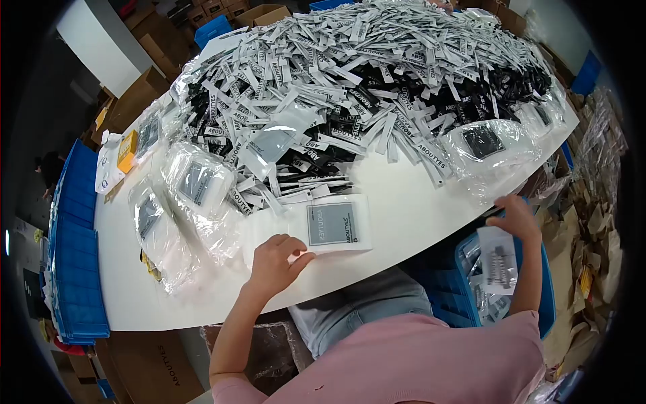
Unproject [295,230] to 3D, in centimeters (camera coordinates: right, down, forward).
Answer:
(-5.0, 6.0, 42.2)

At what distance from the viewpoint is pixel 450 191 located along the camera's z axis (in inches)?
16.67

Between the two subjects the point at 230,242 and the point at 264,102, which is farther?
the point at 264,102

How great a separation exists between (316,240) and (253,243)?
0.449 feet

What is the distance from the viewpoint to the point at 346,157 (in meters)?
0.487

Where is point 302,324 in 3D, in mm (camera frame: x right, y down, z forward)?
(-51, 355, 517)

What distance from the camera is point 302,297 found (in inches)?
15.91

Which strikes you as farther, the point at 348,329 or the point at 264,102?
the point at 264,102

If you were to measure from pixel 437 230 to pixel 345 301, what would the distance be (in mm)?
298

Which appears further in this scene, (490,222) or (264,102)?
(264,102)

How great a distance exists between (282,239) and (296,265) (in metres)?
0.048

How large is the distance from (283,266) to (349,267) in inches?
6.34

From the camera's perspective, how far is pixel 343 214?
0.429 meters

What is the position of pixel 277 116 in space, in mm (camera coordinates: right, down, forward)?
(-105, -212, 481)

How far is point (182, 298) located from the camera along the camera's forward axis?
0.434m

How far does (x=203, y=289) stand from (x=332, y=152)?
47.9cm

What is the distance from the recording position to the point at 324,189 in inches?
17.19

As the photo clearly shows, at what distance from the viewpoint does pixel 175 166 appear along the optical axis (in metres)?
0.474

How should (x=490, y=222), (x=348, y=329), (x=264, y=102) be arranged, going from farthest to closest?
1. (x=264, y=102)
2. (x=348, y=329)
3. (x=490, y=222)

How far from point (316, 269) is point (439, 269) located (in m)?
0.481

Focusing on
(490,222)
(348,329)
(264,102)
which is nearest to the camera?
(490,222)

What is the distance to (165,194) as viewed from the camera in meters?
0.509

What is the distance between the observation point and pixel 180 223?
47.7 cm
